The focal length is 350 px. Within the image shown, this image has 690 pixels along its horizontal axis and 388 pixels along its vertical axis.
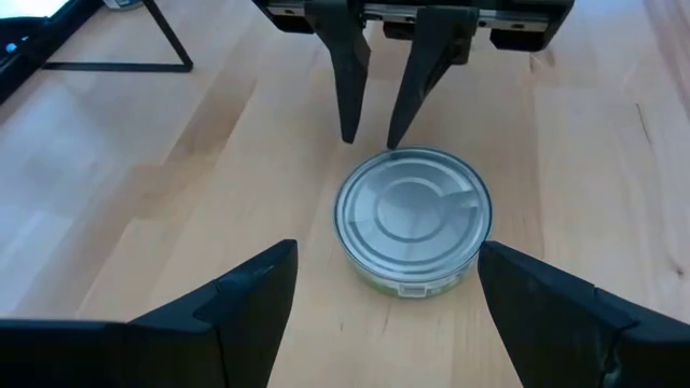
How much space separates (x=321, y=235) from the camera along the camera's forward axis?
8.93 inches

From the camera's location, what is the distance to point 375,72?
1.014 feet

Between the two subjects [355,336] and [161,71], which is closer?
[355,336]

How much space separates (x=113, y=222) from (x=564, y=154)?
12.79 inches

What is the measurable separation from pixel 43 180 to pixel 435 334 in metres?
0.334

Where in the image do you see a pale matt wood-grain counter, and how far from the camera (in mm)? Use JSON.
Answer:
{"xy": [162, 204], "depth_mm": 260}

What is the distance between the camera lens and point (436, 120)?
268mm

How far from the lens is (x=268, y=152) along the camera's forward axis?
10.76 inches

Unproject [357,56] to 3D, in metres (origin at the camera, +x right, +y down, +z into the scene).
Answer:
(0.005, -0.080, 0.198)

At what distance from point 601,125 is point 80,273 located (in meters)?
0.376

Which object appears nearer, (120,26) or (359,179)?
(359,179)

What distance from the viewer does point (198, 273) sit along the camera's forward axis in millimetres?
225

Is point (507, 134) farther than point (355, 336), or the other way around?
point (507, 134)

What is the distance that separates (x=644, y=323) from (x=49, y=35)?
0.575m

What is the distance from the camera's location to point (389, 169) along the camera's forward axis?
0.666 feet

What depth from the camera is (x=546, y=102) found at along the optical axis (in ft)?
0.860

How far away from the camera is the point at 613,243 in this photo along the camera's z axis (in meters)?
0.198

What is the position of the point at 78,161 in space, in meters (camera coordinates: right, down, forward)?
(-0.235, -0.032, 0.300)
